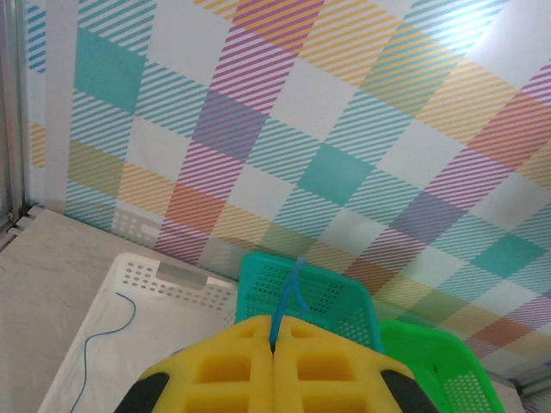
(1) Distance of the point at x=52, y=89 relative to the point at x=291, y=223? [centimetres]
Solution: I get 41.3 centimeters.
(2) quick q: the point at x=490, y=113 farther from cam than the point at x=291, y=223? Reply YES or NO.
Solution: NO
(3) If I'm looking through this camera, how far away is the point at x=259, y=296? [centimetres]
Solution: Close to 65.2 centimeters.
(4) quick q: the point at x=370, y=218 under 40 centimeters from the cam? Reply YES or NO.
Solution: NO
(5) Would you say the point at x=481, y=354 sits under 40 centimeters away from the camera? Reply YES or NO.
Solution: NO
(6) Does the point at x=185, y=232 sit beyond the 27 centimeters mark from the camera? Reply YES or NO.
Solution: YES
(7) Taking depth into account, what's the distance between the point at x=490, y=113 and the point at x=185, y=232? [centimetres]
Solution: Roughly 51.2 centimeters.
(8) How distant is the point at x=481, y=354 from the point at x=259, y=296? [centimetres]
Solution: roughly 56.1 centimeters
